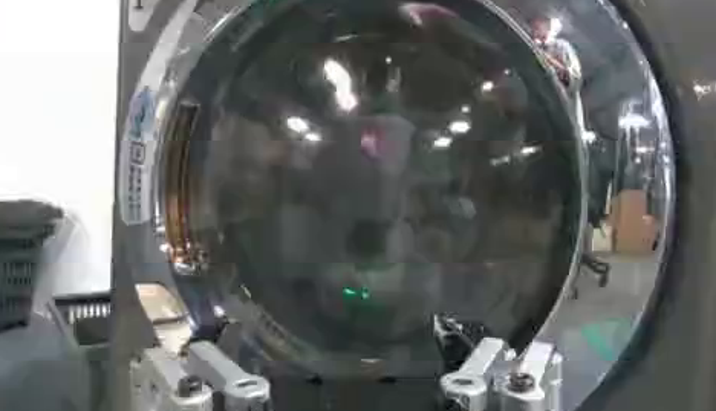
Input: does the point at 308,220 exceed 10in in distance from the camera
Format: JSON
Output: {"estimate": true}
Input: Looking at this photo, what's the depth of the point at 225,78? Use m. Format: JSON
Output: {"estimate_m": 0.566}
